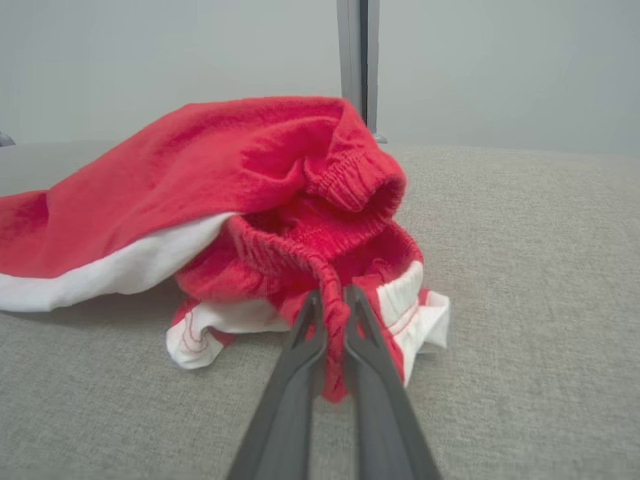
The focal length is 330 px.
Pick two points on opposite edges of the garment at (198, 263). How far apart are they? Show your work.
Actual span ≈ 12.0 cm
Edge pixels: (176, 361), (235, 101)
Span in the image = √((235 - 176)² + (361 - 101)²) = 267 px
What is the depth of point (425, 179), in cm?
27.5
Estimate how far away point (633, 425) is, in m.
0.127
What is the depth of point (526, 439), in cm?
12.7
